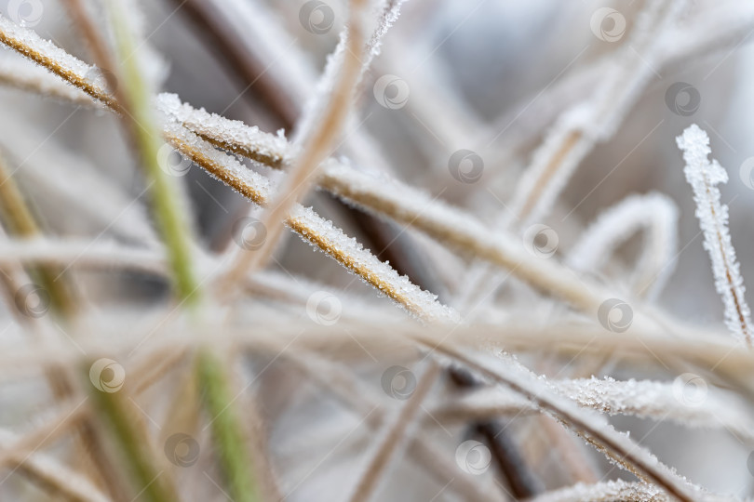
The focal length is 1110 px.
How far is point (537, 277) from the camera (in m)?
0.174
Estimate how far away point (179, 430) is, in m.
0.210
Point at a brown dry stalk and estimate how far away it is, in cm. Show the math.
Pixel: (302, 228)
Endpoints: (167, 135), (435, 319)
Size in pixels = √((435 - 167)² + (319 - 135)²) = 325 px
Actual size ≈ 4.5 cm
Distance = focal length · actual size / size in pixels = 1110 · 4.5 / 325 = 15.4 cm
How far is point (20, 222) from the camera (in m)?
0.170
